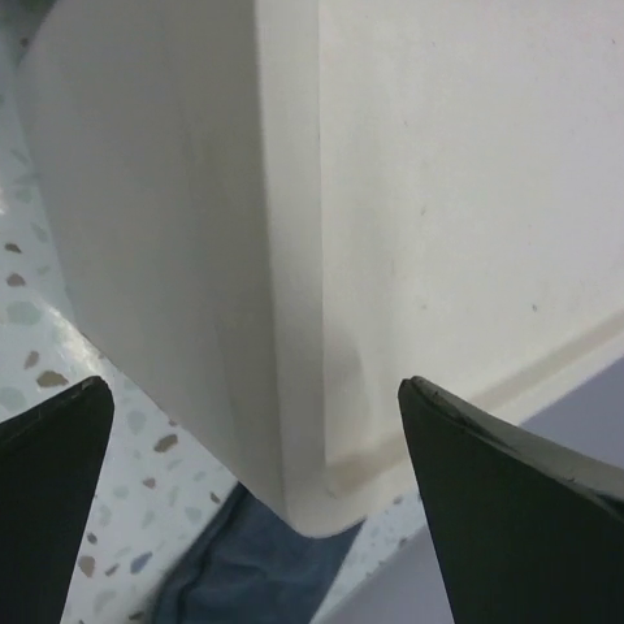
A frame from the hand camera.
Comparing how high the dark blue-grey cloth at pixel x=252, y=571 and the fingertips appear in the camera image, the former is lower.
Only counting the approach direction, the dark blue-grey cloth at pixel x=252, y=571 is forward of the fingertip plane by 1.5 inches.
